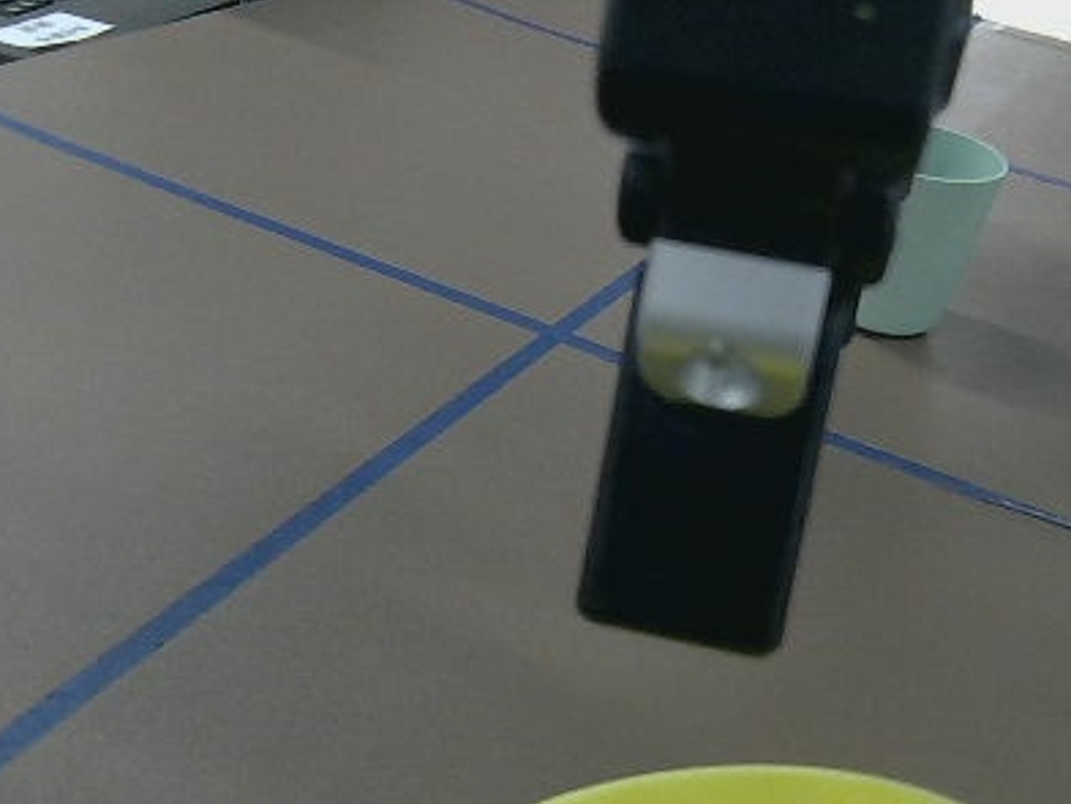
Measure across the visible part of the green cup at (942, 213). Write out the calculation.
Real size ≈ 10.3 cm
Opposite edges: (892, 336), (973, 139)
Size in the image = √((973 − 892)² + (336 − 139)²) = 213 px
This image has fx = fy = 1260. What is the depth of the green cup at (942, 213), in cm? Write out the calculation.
Distance from the camera = focal length × real size ÷ size in the image = 1260 × 10.3 ÷ 213 = 60.9 cm
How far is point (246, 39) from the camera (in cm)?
81.6
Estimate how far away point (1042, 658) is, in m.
0.427
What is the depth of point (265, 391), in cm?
49.0
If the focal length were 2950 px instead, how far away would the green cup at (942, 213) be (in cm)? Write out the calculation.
Distance from the camera = focal length × real size ÷ size in the image = 2950 × 10.3 ÷ 213 = 142.7 cm
